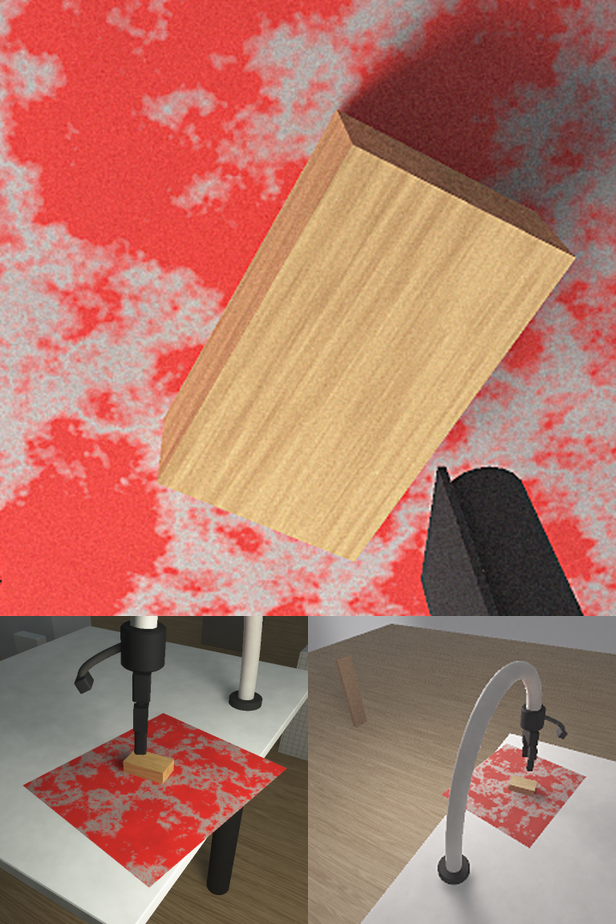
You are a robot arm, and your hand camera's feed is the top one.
nearest pick (the block at (355, 339), the spot at (276, 558)) = the block at (355, 339)
depth of the spot at (267, 396) = 20.6 centimetres
the spot at (341, 522) z distance from camera = 22.3 centimetres
viewer distance to the spot at (165, 196) = 21.2 centimetres
the spot at (261, 502) z distance from camera = 21.9 centimetres
